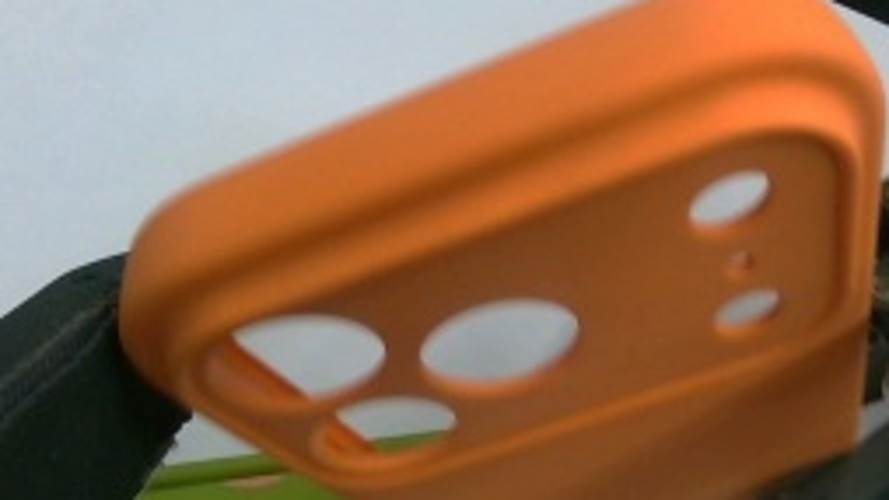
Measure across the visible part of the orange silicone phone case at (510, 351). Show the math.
Physical size ≈ 7.1 cm
Opposite edges: (272, 450), (877, 200)
Apparent size = √((877 − 272)² + (450 − 200)²) = 655 px
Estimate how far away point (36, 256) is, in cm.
23.3
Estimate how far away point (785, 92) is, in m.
0.062
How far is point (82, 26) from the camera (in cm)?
29.7
